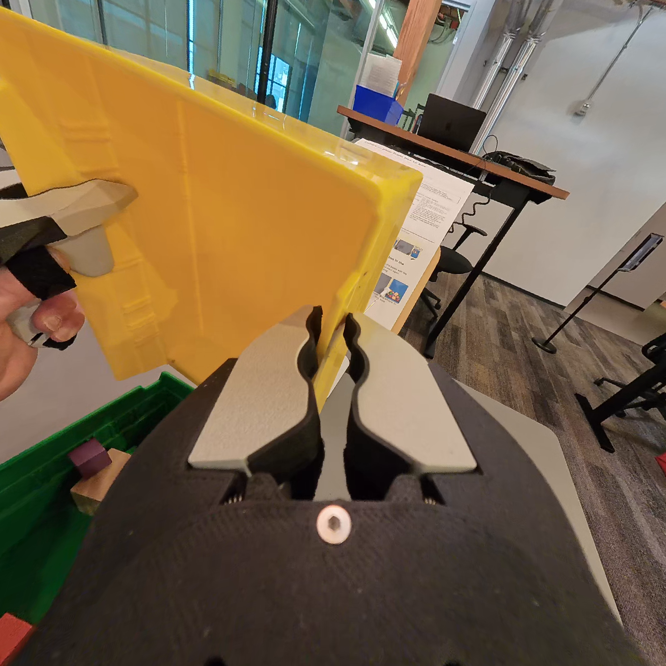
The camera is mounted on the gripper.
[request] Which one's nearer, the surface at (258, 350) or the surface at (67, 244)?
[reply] That would be the surface at (258, 350).
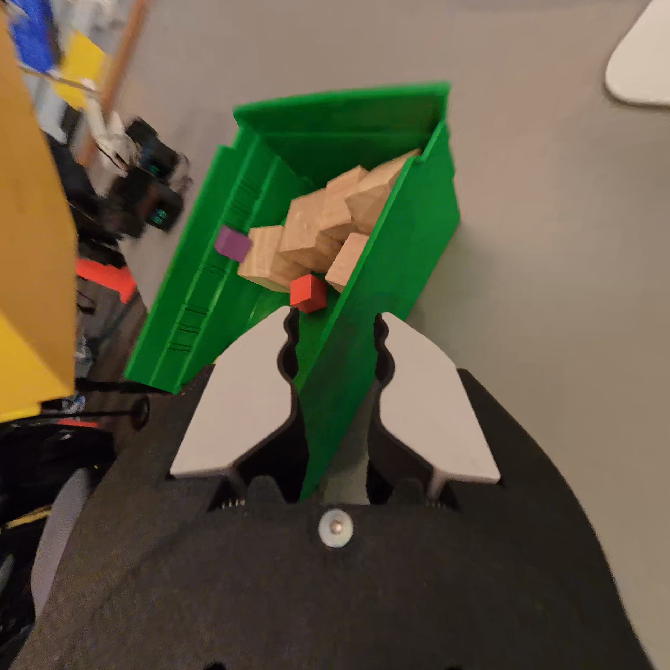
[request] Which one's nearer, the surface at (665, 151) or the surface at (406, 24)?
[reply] That would be the surface at (665, 151).
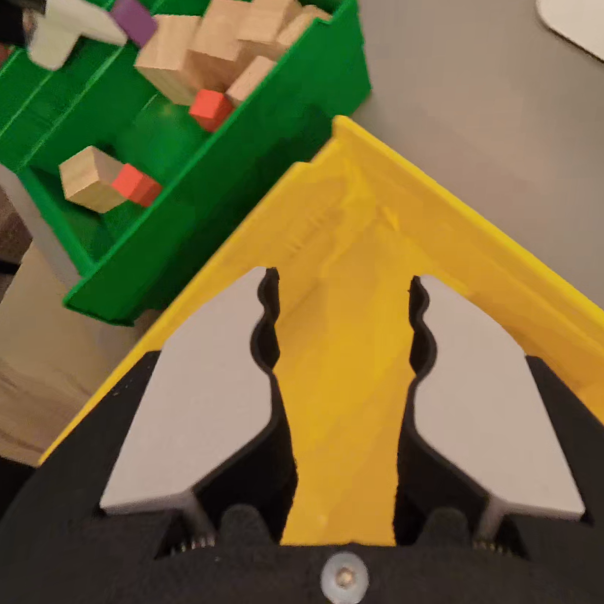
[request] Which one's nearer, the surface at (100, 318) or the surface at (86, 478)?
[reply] That would be the surface at (86, 478).
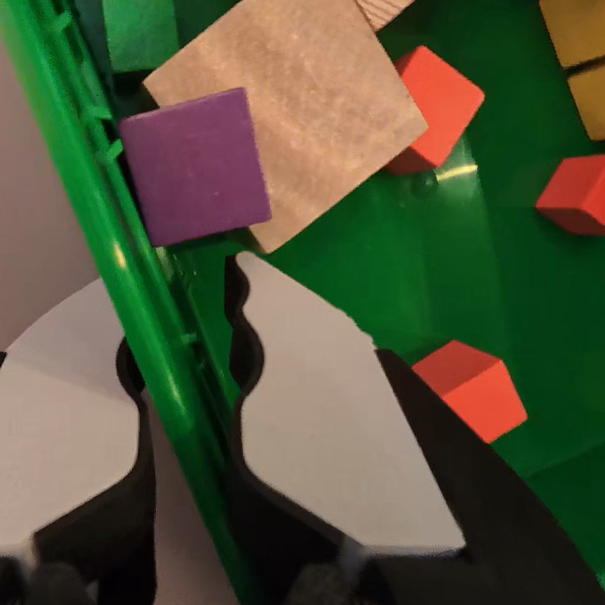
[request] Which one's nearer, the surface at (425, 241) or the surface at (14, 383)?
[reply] That would be the surface at (14, 383).
